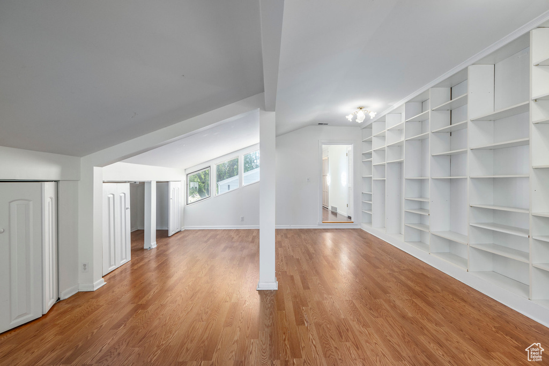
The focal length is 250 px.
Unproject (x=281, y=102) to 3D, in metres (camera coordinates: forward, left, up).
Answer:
(3.65, -0.10, 1.17)

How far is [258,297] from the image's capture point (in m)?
2.71

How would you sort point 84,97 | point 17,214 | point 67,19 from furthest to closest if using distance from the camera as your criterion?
point 17,214, point 84,97, point 67,19

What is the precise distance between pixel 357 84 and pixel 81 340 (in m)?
4.09

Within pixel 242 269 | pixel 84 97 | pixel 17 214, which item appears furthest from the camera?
pixel 242 269

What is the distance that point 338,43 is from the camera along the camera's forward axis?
7.73 ft

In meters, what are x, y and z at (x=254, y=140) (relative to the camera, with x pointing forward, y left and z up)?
(6.27, 0.49, 1.05)

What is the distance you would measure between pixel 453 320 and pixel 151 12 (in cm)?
314

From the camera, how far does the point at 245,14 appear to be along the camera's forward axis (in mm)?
1489

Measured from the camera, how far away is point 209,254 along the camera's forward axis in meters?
4.31

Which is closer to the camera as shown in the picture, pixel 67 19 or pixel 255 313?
pixel 67 19

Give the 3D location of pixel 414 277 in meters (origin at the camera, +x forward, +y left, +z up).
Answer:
(3.21, -1.79, -1.21)

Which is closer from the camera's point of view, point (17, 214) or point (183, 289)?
point (17, 214)

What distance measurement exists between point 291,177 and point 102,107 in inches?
193

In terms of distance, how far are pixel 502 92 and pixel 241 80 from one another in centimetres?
293

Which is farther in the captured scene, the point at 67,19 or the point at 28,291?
the point at 28,291

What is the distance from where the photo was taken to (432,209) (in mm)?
3732

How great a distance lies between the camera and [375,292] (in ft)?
9.12

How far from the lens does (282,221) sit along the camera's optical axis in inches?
256

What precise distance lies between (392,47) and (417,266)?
293 centimetres

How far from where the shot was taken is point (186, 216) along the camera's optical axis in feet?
21.5

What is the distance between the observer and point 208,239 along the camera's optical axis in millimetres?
5473

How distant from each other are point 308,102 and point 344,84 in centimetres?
66
